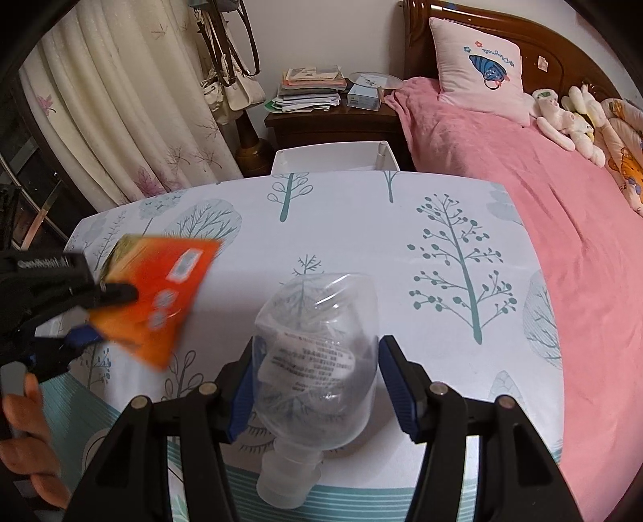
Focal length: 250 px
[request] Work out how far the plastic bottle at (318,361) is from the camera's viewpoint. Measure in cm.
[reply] 8.9 centimetres
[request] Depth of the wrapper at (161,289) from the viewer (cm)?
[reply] 16.6 centimetres
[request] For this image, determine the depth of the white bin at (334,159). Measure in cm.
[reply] 66.5 centimetres
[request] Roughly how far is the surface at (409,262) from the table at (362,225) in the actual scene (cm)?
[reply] 4.5 centimetres
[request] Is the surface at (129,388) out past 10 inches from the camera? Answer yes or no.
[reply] no
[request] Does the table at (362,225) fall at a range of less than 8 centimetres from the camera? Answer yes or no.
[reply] no
